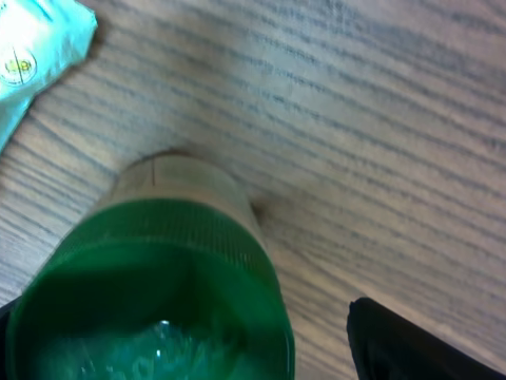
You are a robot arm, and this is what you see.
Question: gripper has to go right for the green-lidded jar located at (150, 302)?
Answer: No

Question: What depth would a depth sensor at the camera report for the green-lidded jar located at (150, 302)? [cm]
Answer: 6.7 centimeters

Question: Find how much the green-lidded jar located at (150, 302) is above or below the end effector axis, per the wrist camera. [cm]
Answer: Up: 2.3 centimeters

